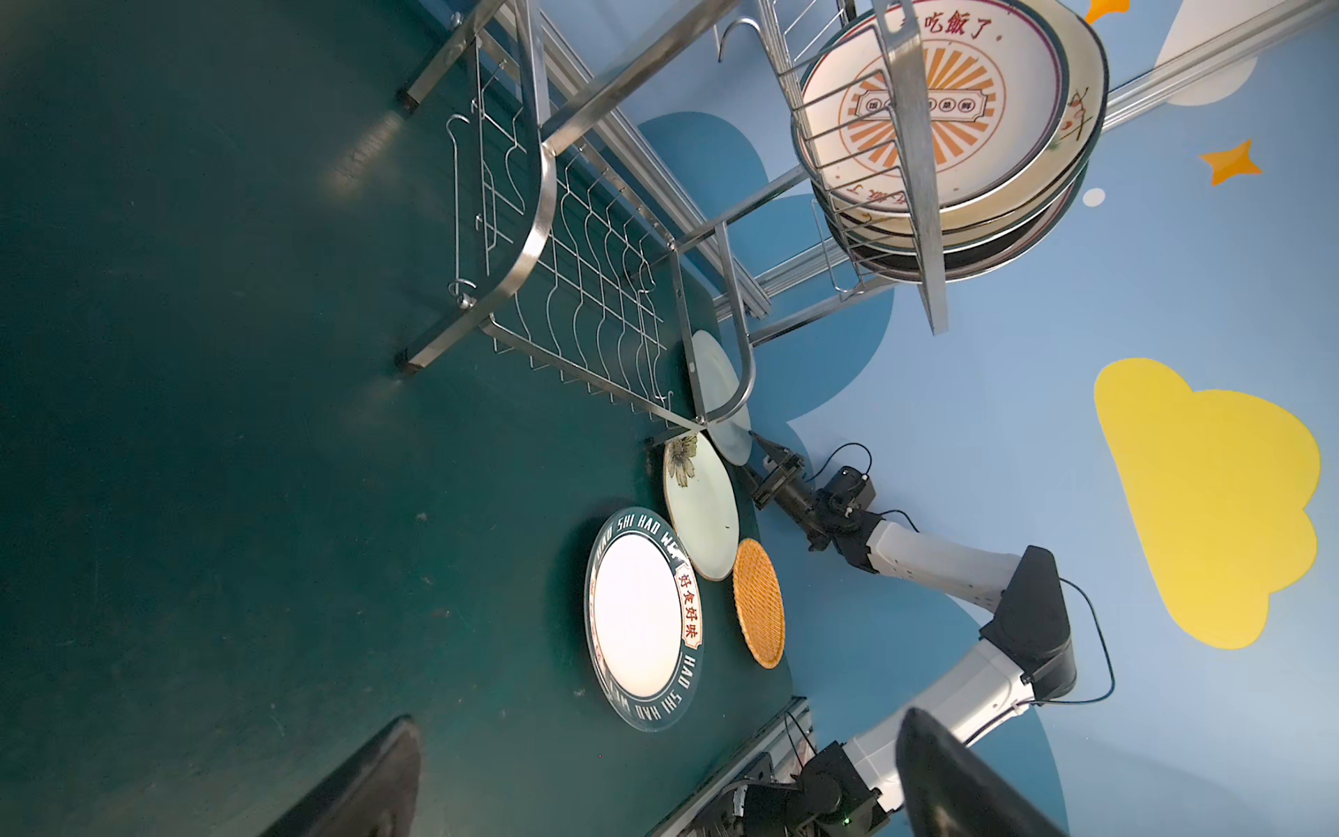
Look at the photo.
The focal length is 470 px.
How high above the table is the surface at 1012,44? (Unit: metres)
Its height is 0.400m.
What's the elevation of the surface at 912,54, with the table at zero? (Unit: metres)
It's 0.318m up.
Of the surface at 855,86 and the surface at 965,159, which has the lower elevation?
The surface at 855,86 is lower.
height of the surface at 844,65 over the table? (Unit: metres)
Its height is 0.298m.
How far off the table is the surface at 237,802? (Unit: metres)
Its height is 0.000m.
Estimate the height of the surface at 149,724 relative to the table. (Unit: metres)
It's 0.000m up.
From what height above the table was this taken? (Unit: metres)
It's 0.291m up.
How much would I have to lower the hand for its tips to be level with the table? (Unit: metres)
The drop is 0.231m.
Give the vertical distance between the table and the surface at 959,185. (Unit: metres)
Its height is 0.345m.
